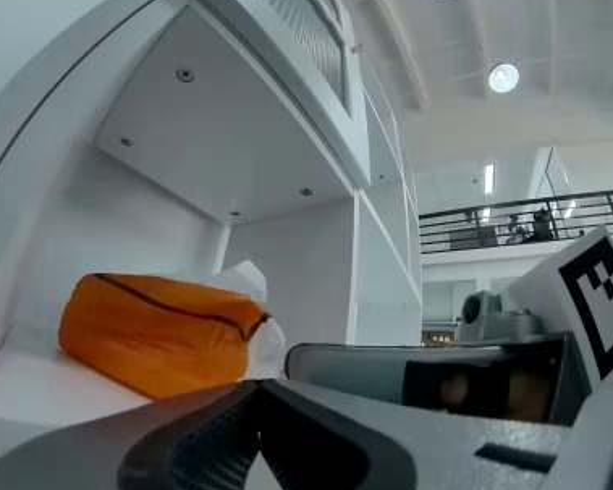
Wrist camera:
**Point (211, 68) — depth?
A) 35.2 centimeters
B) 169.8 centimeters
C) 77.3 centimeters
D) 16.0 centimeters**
D) 16.0 centimeters

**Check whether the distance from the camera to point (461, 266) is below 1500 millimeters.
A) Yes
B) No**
B) No

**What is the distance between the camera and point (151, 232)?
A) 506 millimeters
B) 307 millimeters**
B) 307 millimeters

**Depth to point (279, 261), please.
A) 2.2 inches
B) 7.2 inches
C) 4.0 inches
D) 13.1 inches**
D) 13.1 inches

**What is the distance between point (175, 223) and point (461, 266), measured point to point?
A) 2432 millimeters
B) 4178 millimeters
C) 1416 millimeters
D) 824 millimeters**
B) 4178 millimeters

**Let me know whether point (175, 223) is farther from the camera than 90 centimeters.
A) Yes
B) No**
B) No

